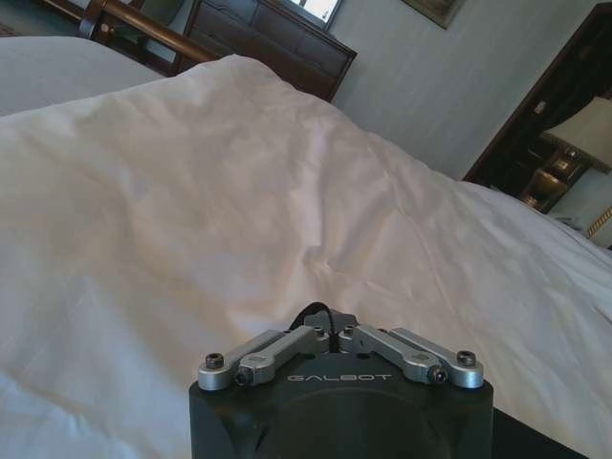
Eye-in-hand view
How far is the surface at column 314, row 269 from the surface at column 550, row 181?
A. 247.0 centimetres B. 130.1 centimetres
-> A
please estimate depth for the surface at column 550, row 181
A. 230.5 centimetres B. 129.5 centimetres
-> A
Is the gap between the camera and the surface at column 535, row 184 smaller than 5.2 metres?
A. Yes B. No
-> A
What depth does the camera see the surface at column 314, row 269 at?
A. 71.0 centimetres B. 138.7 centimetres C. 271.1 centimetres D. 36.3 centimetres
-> D
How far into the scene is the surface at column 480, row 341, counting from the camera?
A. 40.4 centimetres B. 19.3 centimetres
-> A
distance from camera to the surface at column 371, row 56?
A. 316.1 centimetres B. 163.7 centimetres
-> A
